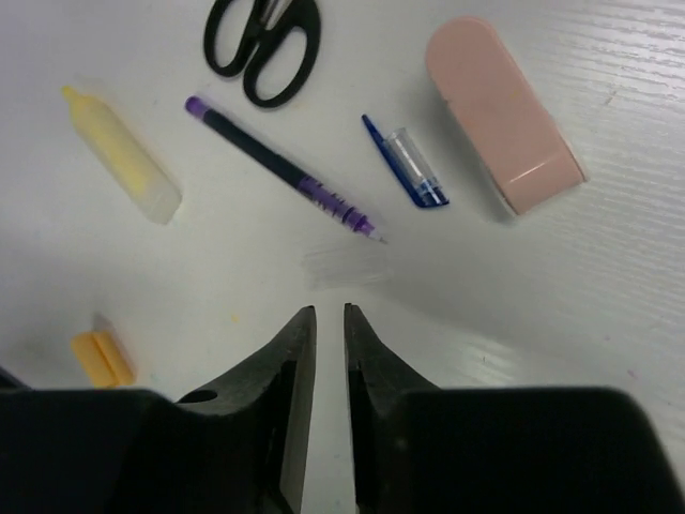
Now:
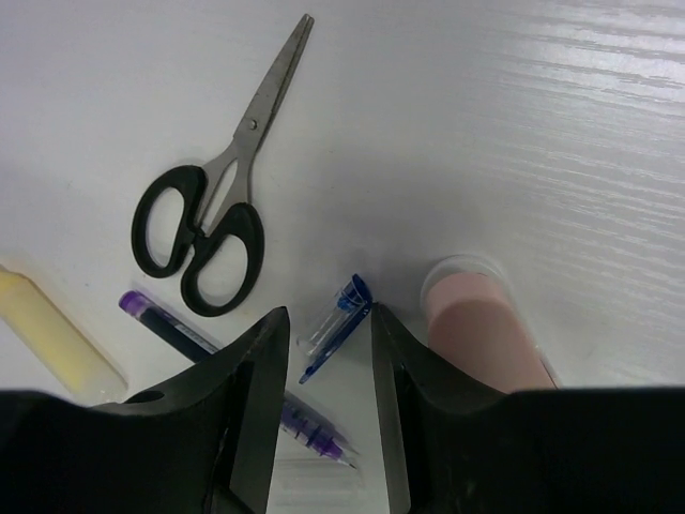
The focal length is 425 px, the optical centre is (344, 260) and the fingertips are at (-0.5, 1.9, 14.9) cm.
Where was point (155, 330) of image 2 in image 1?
[215, 126]
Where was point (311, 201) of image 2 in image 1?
out of view
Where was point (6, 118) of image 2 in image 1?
out of view
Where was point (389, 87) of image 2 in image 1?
out of view
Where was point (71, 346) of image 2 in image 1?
[136, 156]
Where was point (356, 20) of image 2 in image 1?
out of view
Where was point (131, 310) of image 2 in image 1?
[195, 111]
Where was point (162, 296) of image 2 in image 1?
[222, 102]
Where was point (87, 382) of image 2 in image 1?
[148, 187]
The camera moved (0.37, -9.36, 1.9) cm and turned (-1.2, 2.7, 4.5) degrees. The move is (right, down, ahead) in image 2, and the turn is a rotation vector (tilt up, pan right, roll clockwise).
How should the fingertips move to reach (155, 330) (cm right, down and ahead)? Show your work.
In image 1: (215, 126)
Lens distortion: small
Corrected for the turn = (215, 126) rotated by (1.2, -2.7, -4.5) degrees = (181, 125)
Shift in y = 125 - 330 = -205 px
Pixels from centre = 125 - 260 = -135 px
Depth = (focal length * move down - pixels from centre * move ahead) / shift = (425 * (-9.36) - (-135) * 1.9) / (-205) = (-3978 - (-256.5)) / (-205) = -3721.5 / (-205) = 18.2 cm
Right of the camera = (x - centre x) * depth / focal length = (155 - 344) * 18.2 / 425 = -8.1 cm
Down from the camera = (y - centre y) * depth / focal length = (330 - 260) * 18.2 / 425 = 3.0 cm
Offset = (right, down, depth) - fingertips = (-8.1, 3.0, 18.2) - (-0.5, 1.9, 14.9) = (-7.6, 1.1, 3.3) cm
Between the fingers? no
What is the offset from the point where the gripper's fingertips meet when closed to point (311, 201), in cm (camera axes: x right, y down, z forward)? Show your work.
In image 1: out of view, so can't triangulate
Depth ≈ 15.0 cm
Right of the camera = (x - centre x) * depth / focal length = (311 - 344) * 15.0 / 425 = -1.2 cm
Down from the camera = (y - centre y) * depth / focal length = (201 - 260) * 15.0 / 425 = -2.1 cm
Offset = (right, down, depth) - fingertips = (-1.2, -2.1, 15.0) - (-0.5, 1.9, 14.9) = (-0.7, -4.0, 0.1) cm
Between the fingers? no
